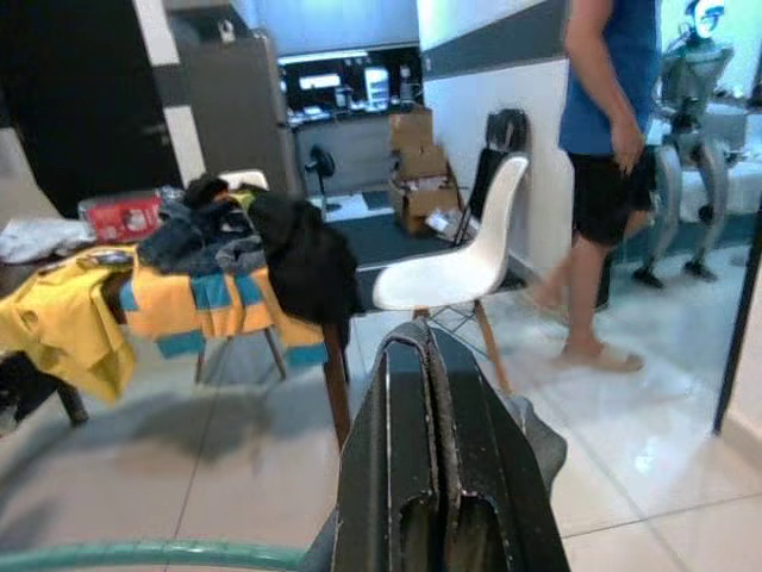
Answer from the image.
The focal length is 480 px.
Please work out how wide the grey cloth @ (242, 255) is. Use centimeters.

8.8 centimeters.

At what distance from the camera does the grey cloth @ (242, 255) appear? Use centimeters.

93.2 centimeters.

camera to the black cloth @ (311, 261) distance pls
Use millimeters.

946 millimeters.

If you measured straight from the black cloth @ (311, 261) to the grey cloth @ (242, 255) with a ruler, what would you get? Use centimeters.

13.3 centimeters.

